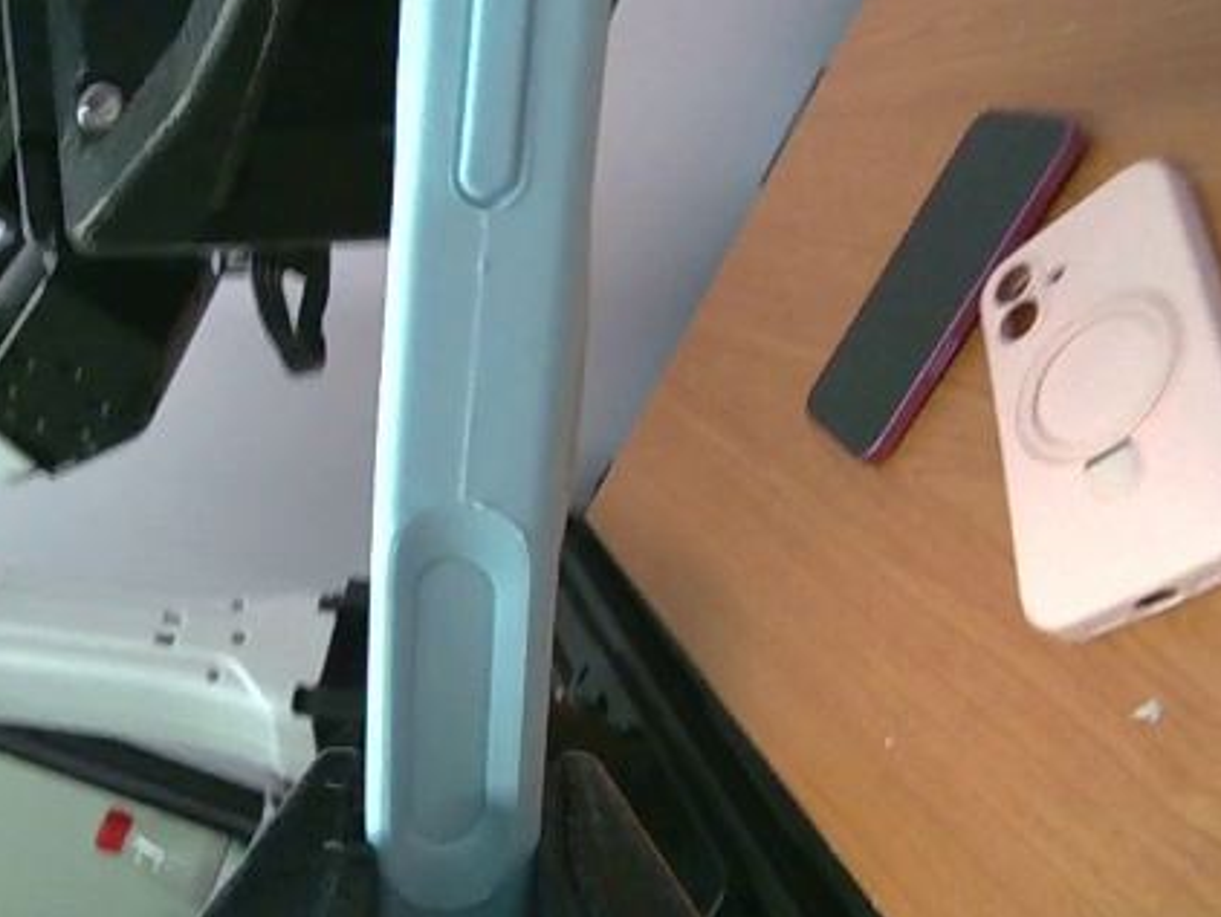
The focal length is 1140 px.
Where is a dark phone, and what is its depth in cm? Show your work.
Location: (988, 198)
Endpoints: (839, 444), (1041, 114)
Apparent size = √((1041 - 839)² + (444 - 114)²) = 387 px
True size ≈ 14.6 cm
Distance = focal length · true size / apparent size = 1140 · 14.6 / 387 = 43.0 cm
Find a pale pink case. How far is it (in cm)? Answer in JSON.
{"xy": [1150, 493], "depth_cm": 30.1}
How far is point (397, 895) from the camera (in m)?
0.077
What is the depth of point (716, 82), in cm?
73.5
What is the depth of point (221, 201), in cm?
17.9
